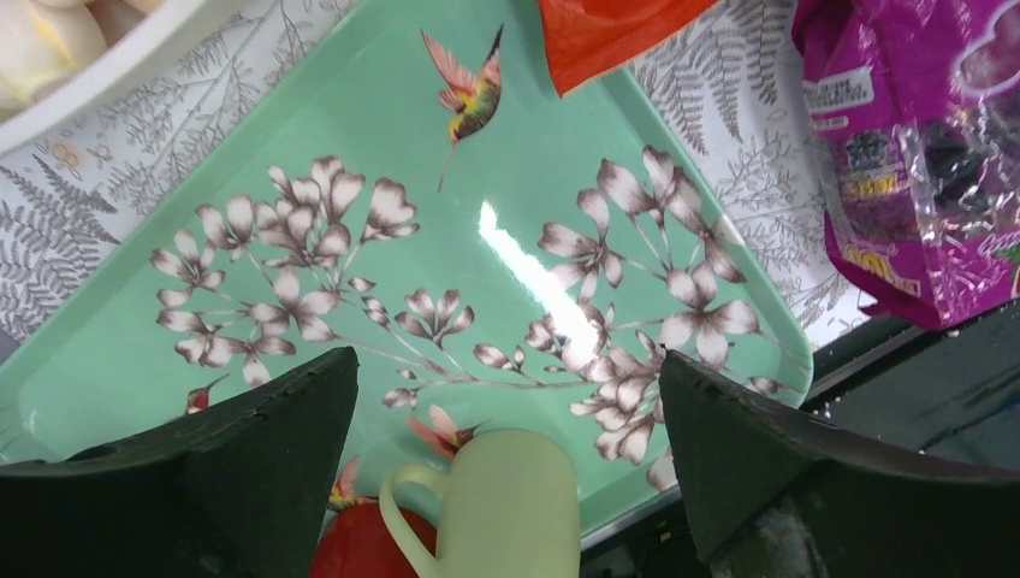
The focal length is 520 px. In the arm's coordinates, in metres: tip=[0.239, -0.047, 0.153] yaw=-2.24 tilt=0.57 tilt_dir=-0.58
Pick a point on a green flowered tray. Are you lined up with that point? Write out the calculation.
Green flowered tray: pixel (508, 285)
Going straight down, the gripper lands at: (523, 251)
Offset right in the picture ≈ -0.009 m
Offset up in the picture ≈ -0.020 m
Picture right, in the arm's axes = (cos(yaw), sin(yaw)) = (cos(-2.24), sin(-2.24)) = (-0.620, -0.784)
Picture up, in the arm's axes = (-sin(yaw), cos(yaw)) = (0.784, -0.620)
Move = offset right · picture right + offset up · picture up = -0.009 · (-0.620, -0.784) + (-0.020) · (0.784, -0.620) = (-0.010, 0.019) m
Goal = tip + move = (0.239, -0.047) + (-0.010, 0.019) = (0.229, -0.028) m
Distance to move = √((-0.010)² + 0.019²) = 0.021 m
Lined up (within 0.02 m)? 0.021 ≥ 0.02, so no
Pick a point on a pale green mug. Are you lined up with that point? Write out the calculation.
Pale green mug: pixel (508, 487)
Going straight down, the gripper lands at: (523, 251)
Offset right in the picture ≈ -0.006 m
Offset up in the picture ≈ -0.121 m
Picture right, in the arm's axes = (cos(yaw), sin(yaw)) = (cos(-2.24), sin(-2.24)) = (-0.620, -0.784)
Picture up, in the arm's axes = (-sin(yaw), cos(yaw)) = (0.784, -0.620)
Move = offset right · picture right + offset up · picture up = -0.006 · (-0.620, -0.784) + (-0.121) · (0.784, -0.620) = (-0.091, 0.080) m
Goal = tip + move = (0.239, -0.047) + (-0.091, 0.080) = (0.148, 0.033) m
Distance to move = √((-0.091)² + 0.080²) = 0.121 m
Lined up (within 0.02 m)? 0.121 ≥ 0.02, so no
